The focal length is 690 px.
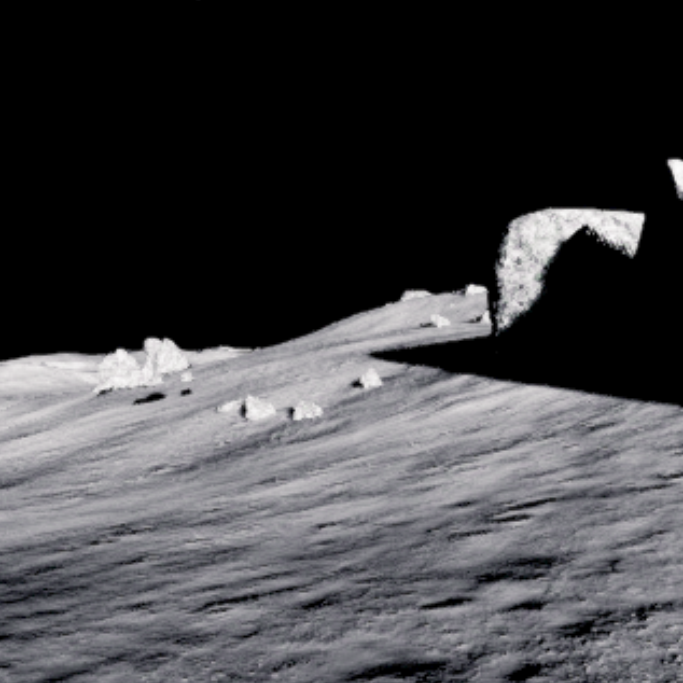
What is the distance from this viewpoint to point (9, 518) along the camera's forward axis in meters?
26.2

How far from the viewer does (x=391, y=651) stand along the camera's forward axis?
8.31m

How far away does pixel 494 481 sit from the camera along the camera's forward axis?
56.9 ft

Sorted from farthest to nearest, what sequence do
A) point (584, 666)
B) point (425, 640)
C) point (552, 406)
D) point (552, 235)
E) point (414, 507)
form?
point (552, 235) → point (552, 406) → point (414, 507) → point (425, 640) → point (584, 666)

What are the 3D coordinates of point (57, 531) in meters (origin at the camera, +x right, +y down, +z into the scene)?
(-9.47, 6.34, 21.51)

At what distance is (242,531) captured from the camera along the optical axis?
16.9 metres

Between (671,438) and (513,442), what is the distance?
4.47m

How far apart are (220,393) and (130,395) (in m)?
20.1

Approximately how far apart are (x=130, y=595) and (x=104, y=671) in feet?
12.5

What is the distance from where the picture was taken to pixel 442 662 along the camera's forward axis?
7.83 meters

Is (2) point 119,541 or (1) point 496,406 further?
(1) point 496,406

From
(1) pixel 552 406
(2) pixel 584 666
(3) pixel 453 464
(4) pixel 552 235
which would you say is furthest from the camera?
(4) pixel 552 235

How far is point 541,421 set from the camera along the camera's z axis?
2328cm

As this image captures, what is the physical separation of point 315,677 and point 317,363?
49557mm

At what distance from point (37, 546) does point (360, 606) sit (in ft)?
44.5

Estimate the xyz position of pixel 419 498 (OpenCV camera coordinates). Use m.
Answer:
(1.91, 4.03, 16.99)

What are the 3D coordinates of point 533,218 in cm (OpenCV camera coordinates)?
(818, -492, 3217)

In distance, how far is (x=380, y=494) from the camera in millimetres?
18241

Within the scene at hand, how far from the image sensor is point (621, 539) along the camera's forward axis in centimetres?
1170

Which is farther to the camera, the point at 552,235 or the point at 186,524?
the point at 552,235

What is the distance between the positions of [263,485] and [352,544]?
9061mm

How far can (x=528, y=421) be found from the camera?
23709 mm
